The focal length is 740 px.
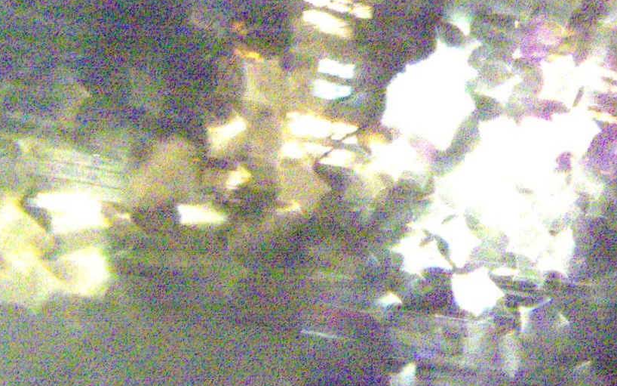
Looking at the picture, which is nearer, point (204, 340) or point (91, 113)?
point (204, 340)

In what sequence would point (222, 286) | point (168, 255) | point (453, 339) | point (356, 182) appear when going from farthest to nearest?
point (356, 182) > point (168, 255) > point (222, 286) > point (453, 339)

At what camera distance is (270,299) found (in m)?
14.8

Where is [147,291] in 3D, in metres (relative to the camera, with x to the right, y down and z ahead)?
(-2.76, 1.69, 13.82)

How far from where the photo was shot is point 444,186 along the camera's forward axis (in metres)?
28.5

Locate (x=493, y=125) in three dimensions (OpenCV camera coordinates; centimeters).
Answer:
(938, -339, 3726)

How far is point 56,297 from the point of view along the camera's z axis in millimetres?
12550

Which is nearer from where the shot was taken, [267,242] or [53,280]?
[53,280]

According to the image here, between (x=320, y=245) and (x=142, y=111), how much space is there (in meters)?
7.87

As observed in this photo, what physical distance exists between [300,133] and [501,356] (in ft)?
92.9

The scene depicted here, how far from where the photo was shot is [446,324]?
217 inches

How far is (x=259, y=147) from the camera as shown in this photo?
2845 centimetres

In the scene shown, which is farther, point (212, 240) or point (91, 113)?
point (91, 113)

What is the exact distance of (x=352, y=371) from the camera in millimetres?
5535

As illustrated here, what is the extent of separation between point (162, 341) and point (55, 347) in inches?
54.2

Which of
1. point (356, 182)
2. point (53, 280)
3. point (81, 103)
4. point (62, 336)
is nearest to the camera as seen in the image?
point (62, 336)

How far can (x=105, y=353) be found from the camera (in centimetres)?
847

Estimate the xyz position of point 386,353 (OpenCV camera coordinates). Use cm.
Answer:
(58, 115, 551)

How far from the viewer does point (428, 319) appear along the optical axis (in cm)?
552

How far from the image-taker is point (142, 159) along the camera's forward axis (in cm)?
2888

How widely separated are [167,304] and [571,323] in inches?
264

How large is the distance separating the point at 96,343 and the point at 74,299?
3772 millimetres

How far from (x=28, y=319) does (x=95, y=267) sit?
7.51 meters
